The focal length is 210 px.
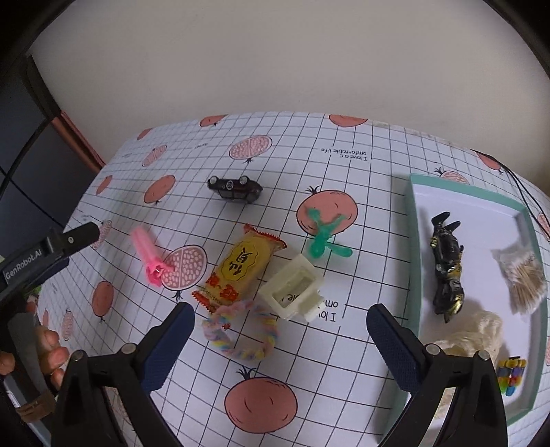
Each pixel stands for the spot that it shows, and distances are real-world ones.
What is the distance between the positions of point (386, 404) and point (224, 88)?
1.940 feet

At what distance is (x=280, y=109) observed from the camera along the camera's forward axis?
0.39 m

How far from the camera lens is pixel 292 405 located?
14.9 centimetres

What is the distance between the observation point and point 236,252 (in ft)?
0.67

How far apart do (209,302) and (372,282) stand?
0.524 feet

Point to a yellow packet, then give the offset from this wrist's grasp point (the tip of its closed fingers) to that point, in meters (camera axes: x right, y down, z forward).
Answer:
(240, 264), offset (-0.037, -0.016, 0.067)

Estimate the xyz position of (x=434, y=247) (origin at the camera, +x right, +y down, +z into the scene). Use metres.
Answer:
(0.145, 0.004, 0.159)

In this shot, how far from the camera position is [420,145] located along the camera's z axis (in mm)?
256

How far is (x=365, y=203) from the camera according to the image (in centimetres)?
22.9

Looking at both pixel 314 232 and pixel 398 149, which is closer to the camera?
pixel 314 232

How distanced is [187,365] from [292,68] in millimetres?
492

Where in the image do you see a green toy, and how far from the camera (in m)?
(323,240), 0.208 m

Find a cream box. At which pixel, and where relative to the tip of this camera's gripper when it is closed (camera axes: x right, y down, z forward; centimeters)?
(292,292), offset (1.0, 0.6, 4.8)

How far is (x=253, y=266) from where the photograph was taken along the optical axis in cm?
19.4

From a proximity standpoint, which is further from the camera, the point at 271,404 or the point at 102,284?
the point at 102,284

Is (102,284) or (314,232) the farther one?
(102,284)

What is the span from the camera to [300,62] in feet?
0.94

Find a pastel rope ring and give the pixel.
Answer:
(240, 337)

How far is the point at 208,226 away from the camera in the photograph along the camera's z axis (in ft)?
0.85

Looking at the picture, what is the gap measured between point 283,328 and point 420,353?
14.0cm

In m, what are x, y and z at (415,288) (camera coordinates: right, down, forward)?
(0.124, 0.042, 0.160)
